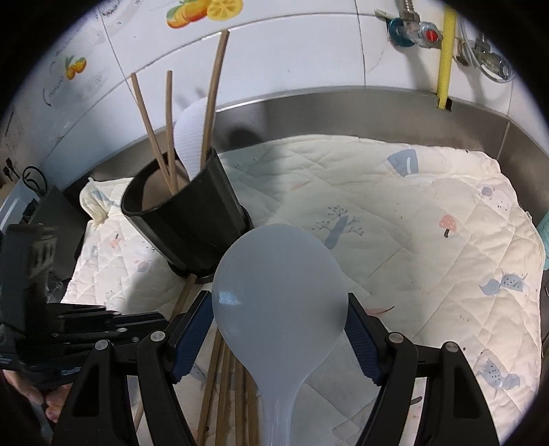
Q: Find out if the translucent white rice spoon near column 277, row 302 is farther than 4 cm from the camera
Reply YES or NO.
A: YES.
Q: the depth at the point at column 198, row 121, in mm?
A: 167 mm.
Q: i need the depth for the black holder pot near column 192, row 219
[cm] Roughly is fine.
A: Roughly 16 cm.
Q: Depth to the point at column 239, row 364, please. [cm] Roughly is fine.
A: 15 cm from the camera.
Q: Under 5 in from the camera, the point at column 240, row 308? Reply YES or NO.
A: YES.
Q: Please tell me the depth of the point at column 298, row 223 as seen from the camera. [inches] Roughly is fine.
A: Depth: 9 in.
